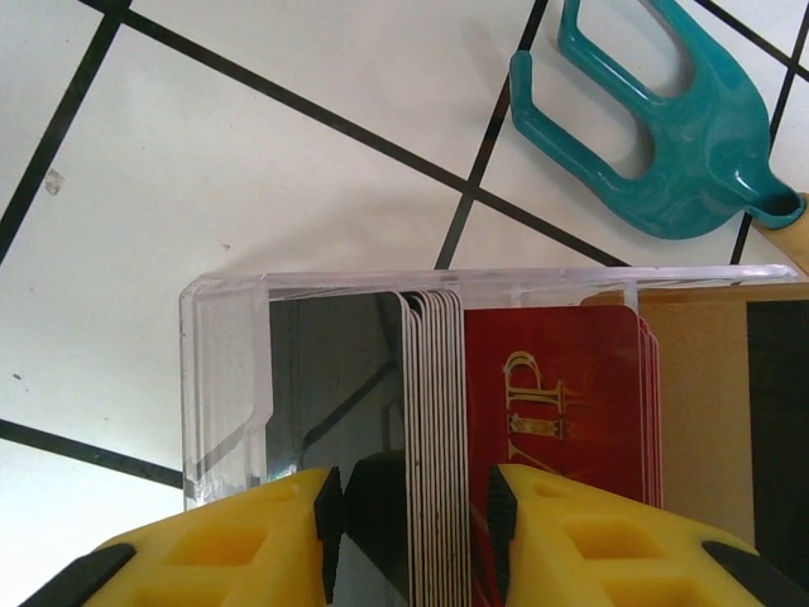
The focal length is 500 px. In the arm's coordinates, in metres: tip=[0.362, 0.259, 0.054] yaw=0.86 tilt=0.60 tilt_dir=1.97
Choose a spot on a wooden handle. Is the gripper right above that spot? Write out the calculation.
Wooden handle: at (793, 240)
Going straight down, the gripper lands at: (415, 493)
Gap right in the image ≈ 0.144 m
Gap up in the image ≈ 0.059 m
Image right, in the arm's axes = (cos(yaw), sin(yaw)) = (cos(0.86), sin(0.86)) = (0.652, 0.758)
Image up, in the arm's axes = (-sin(yaw), cos(yaw)) = (-0.758, 0.652)
Move = gap right × image right + gap up × image up = 0.144 × (0.652, 0.758) + 0.059 × (-0.758, 0.652) = (0.049, 0.148) m
Goal = tip + move = (0.362, 0.259) + (0.049, 0.148) = (0.411, 0.407) m
Distance to move = √(0.049² + 0.148²) = 0.156 m
Lined up (within 0.02 m)? 0.156 ≥ 0.02, so no
